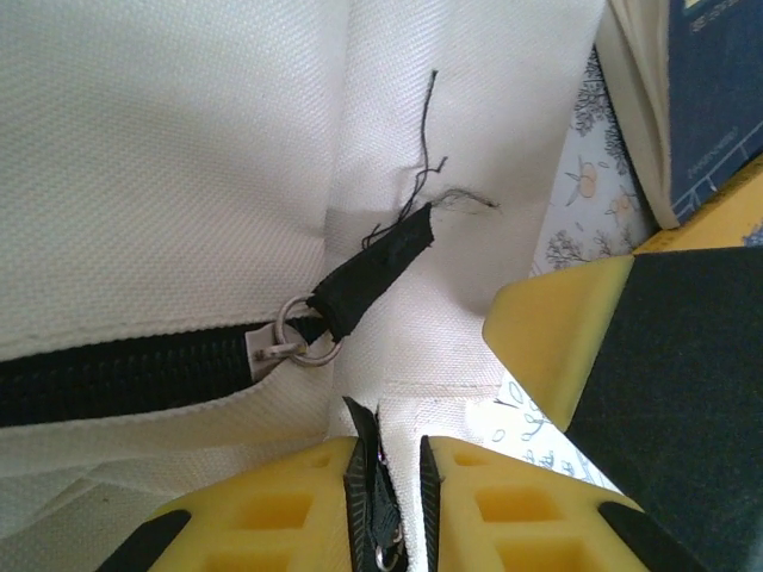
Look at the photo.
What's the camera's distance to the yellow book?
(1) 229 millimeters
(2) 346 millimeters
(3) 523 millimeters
1
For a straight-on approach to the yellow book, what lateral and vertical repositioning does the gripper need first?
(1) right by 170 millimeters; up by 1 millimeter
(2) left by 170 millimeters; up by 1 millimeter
1
